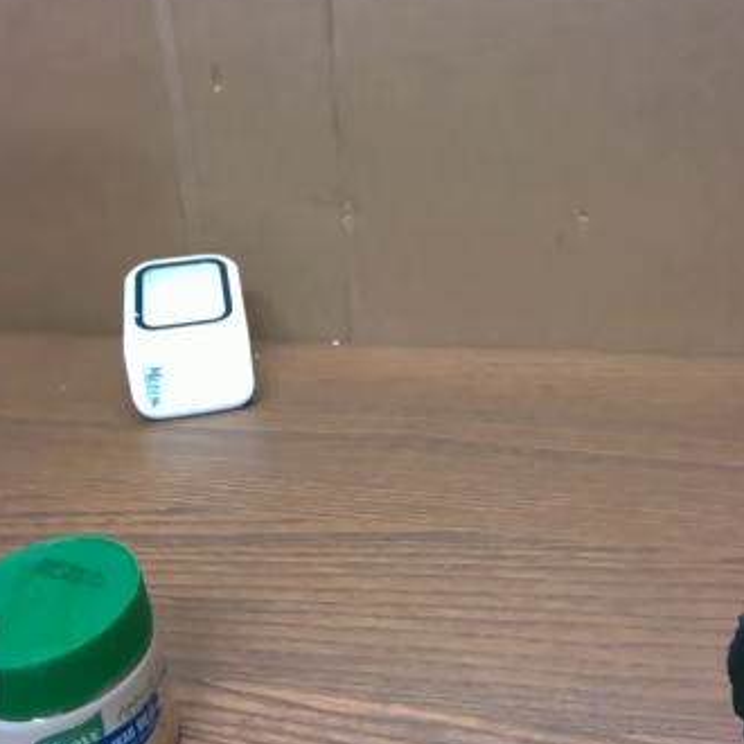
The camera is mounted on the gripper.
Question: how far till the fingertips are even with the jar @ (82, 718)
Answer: 0.099m or so.

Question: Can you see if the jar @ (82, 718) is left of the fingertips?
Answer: yes

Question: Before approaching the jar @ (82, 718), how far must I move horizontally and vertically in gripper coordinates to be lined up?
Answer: Go 0.101m left and 0.134m down.

